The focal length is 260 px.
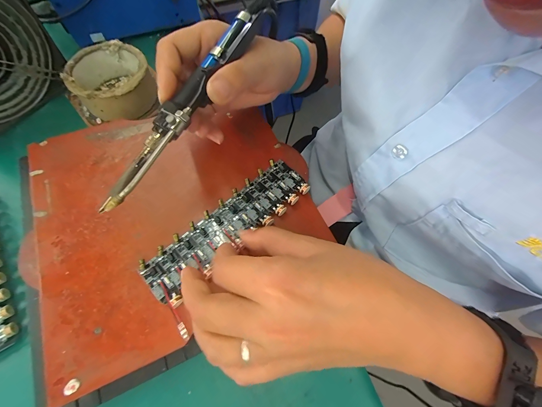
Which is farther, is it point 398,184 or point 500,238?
point 398,184

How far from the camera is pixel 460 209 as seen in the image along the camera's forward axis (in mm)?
176

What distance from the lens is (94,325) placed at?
187 millimetres

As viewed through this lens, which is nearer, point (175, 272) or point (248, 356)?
point (248, 356)

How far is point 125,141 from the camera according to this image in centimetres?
25.6

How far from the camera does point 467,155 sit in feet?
0.586

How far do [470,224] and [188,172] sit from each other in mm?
229

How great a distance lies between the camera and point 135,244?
21.3 centimetres

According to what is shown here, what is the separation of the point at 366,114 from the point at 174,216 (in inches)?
7.64

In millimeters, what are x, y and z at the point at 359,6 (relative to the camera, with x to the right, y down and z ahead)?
(79, -176, 227)

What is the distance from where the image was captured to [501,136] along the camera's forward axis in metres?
0.166

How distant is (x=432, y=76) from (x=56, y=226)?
323mm

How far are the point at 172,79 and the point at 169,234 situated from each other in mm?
123

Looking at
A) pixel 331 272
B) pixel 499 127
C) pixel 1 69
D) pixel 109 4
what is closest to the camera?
pixel 331 272

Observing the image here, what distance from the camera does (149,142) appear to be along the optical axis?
7.16 inches

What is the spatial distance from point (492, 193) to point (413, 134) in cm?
6.9

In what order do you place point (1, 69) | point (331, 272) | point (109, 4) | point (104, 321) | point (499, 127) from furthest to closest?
point (109, 4), point (1, 69), point (104, 321), point (499, 127), point (331, 272)

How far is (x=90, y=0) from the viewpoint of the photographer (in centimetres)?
30.8

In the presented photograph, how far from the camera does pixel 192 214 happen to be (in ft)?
0.754

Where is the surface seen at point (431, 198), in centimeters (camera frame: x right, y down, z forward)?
(12.0, -0.4, 19.4)

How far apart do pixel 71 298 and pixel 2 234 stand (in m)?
0.129

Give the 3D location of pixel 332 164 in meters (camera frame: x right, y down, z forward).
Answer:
(0.089, -0.056, 0.371)
